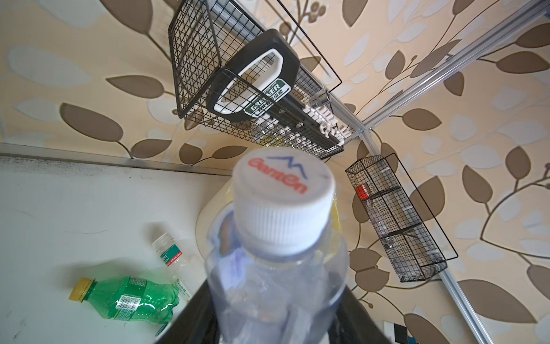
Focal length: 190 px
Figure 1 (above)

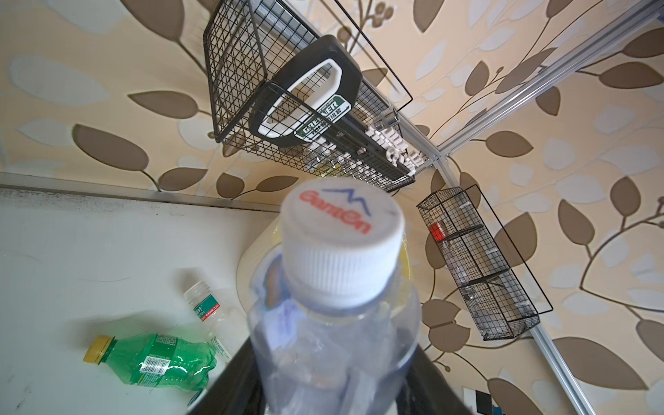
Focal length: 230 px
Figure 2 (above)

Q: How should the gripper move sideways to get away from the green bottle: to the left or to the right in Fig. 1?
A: Right
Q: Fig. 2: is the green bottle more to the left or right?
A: Left
